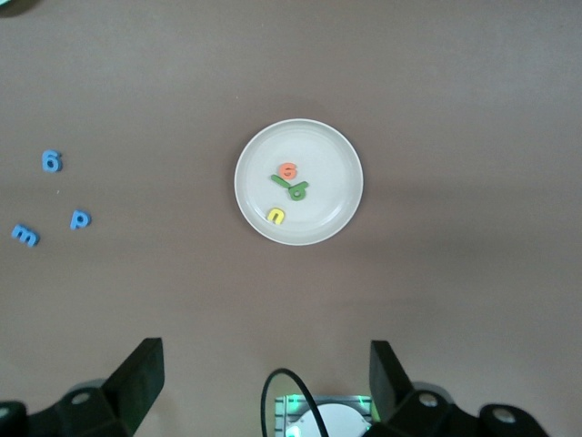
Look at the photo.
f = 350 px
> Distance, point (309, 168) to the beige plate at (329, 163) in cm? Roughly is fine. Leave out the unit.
3
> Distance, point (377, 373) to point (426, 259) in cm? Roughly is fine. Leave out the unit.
52
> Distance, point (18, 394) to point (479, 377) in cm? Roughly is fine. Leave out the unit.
92
